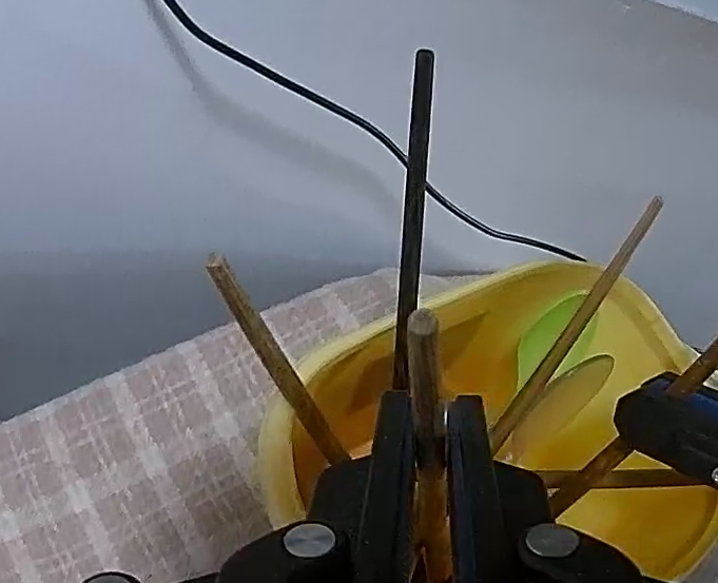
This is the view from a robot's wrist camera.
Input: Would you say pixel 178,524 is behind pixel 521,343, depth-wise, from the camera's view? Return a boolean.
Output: true
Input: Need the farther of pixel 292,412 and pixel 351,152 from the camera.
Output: pixel 351,152
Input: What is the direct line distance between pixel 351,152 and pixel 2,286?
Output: 10.1 in
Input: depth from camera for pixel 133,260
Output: 14.7 in
